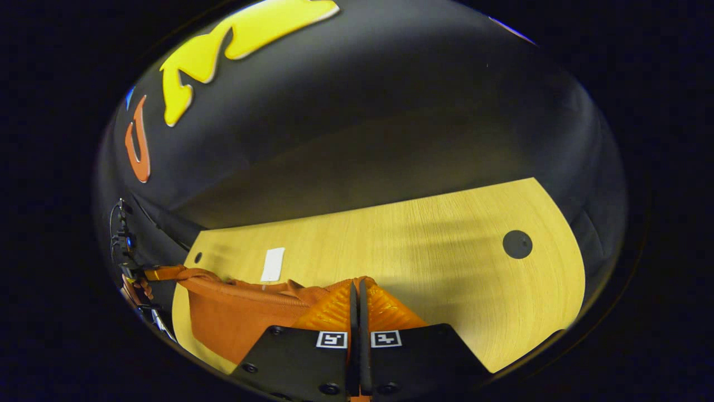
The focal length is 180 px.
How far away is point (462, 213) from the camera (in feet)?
0.920

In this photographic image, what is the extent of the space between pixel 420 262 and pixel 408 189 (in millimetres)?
142

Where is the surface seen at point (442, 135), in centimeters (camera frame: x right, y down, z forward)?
(10.8, -10.1, 19.5)

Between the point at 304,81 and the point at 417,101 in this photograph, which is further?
the point at 417,101

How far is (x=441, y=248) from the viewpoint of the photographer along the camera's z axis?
25.1 cm

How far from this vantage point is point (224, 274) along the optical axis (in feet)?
1.123

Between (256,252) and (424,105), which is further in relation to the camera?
(256,252)

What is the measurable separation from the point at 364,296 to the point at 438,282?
158 millimetres

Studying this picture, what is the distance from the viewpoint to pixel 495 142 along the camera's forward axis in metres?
0.190

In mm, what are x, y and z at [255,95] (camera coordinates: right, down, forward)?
(-107, -132, 131)

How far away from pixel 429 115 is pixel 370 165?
115 mm

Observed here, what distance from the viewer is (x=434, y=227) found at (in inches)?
11.12

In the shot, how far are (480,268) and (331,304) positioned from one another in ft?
0.727

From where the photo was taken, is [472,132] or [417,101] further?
[472,132]

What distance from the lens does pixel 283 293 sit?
25.6cm

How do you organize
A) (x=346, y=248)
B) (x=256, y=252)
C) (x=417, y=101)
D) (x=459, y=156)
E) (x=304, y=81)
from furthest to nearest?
(x=256, y=252), (x=346, y=248), (x=459, y=156), (x=417, y=101), (x=304, y=81)

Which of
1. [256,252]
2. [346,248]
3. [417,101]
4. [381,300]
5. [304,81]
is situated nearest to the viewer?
[381,300]

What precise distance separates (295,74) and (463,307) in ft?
1.179

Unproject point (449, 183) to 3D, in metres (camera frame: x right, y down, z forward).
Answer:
(0.163, -0.045, 0.287)

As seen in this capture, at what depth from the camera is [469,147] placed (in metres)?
0.207

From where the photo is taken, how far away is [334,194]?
0.311 metres

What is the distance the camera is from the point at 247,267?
338mm

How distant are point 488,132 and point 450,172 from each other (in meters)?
0.104
